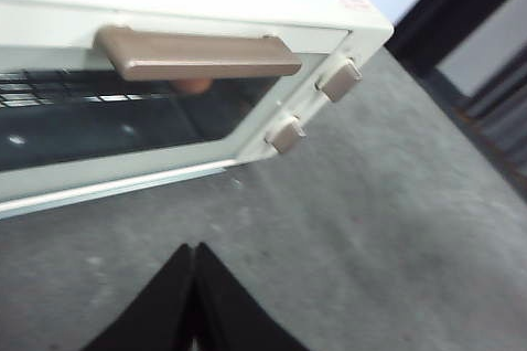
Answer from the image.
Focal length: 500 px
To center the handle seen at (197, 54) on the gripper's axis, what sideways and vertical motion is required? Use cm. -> In the gripper frame, pointing the fingers straight at the handle seen at (197, 54) calls for a shift of 0.1 cm to the right and 2.1 cm up.
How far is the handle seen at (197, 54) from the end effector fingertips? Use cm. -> Straight-line range from the fingertips to the handle seen at (197, 54): 15.0 cm.
